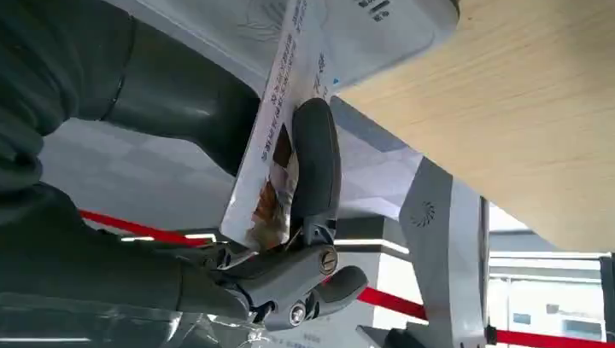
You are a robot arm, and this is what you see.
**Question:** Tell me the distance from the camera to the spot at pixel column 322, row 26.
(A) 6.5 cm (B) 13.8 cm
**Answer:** B

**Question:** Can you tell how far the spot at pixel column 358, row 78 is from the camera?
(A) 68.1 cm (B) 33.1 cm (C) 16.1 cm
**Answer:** C

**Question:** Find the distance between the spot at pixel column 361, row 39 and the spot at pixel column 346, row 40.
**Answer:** 0.6 cm.

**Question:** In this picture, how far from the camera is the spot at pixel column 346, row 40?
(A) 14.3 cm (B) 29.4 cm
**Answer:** A

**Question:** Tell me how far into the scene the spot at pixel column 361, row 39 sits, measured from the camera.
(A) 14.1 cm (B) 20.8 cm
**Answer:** A

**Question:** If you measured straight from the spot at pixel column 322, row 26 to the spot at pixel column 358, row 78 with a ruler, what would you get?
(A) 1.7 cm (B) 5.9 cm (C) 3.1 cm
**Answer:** C

